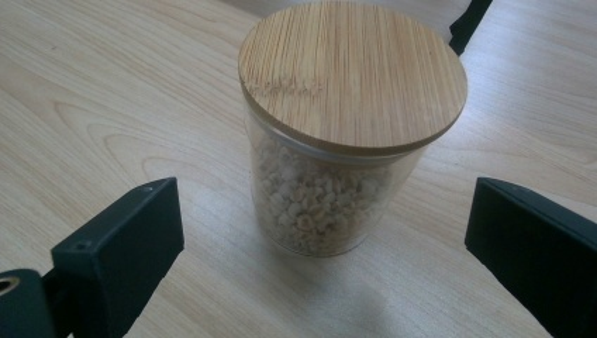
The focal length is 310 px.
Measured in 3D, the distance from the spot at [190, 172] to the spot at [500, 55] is 0.253 metres.
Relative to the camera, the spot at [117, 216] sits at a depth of 0.067 metres.
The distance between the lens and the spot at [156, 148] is 0.178 metres.
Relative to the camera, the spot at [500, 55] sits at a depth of 0.245 metres.
